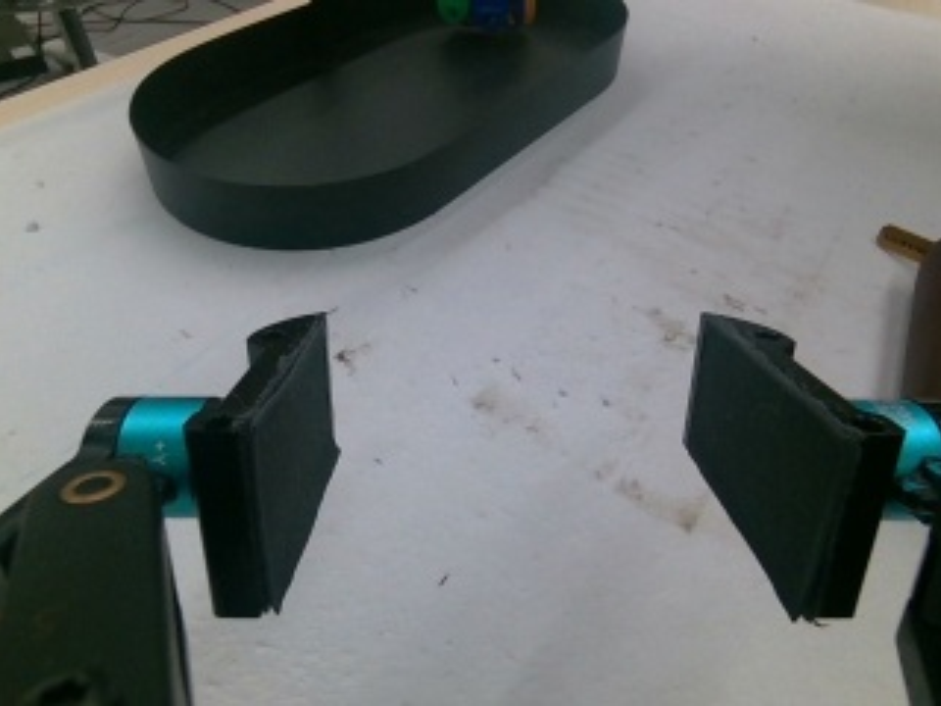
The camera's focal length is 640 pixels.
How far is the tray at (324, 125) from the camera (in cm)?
29.5
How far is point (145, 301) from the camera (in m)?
0.233
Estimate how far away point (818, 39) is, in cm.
41.3
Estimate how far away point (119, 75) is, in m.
0.396
